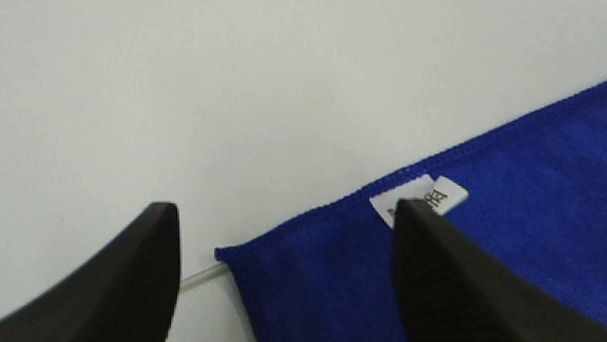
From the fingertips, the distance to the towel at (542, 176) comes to 12.7 centimetres.
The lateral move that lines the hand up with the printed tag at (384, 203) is 4.0 centimetres right.
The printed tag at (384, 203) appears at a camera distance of 20.1 centimetres.
